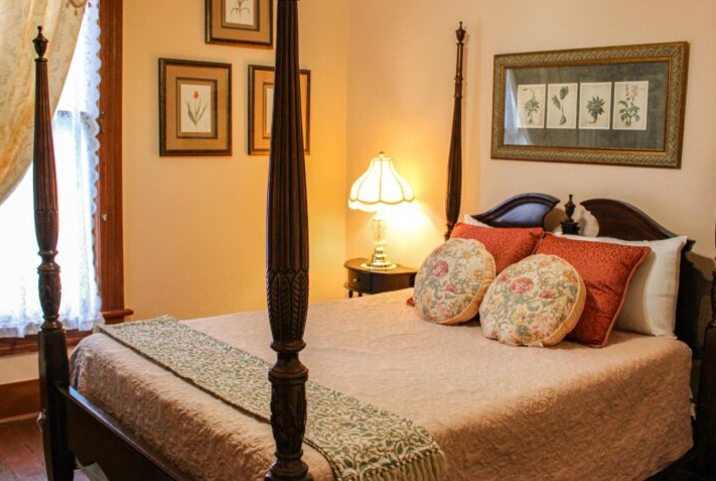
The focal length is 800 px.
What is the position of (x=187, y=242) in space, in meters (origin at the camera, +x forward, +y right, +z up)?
(4.55, -0.96, -0.01)

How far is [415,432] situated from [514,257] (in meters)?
1.53

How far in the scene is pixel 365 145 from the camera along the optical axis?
5017 mm

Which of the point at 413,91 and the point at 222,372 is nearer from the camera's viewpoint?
the point at 222,372

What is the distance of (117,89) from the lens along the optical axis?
416cm

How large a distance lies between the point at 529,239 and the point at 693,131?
816mm

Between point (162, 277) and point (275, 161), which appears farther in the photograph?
point (162, 277)

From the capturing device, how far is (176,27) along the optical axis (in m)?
4.37

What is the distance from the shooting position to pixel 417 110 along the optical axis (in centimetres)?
463

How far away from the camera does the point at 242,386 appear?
250 centimetres

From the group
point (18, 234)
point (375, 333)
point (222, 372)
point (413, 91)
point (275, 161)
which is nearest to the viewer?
point (275, 161)

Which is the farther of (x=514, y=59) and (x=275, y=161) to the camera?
(x=514, y=59)

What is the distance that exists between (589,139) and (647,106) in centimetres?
31

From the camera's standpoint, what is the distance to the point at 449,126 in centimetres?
445

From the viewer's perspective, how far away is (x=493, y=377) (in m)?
2.70

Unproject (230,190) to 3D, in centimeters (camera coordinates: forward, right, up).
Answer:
(469, -75, 29)

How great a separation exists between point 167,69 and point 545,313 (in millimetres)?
2480

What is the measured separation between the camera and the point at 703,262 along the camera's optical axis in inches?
131

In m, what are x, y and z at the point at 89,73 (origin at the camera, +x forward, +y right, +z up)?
(4.07, -1.36, 0.85)

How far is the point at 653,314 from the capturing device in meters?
3.23

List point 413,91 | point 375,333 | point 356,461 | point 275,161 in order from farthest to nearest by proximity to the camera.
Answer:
1. point 413,91
2. point 375,333
3. point 356,461
4. point 275,161

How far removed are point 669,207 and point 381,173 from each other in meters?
1.61

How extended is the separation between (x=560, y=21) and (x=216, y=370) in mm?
2367
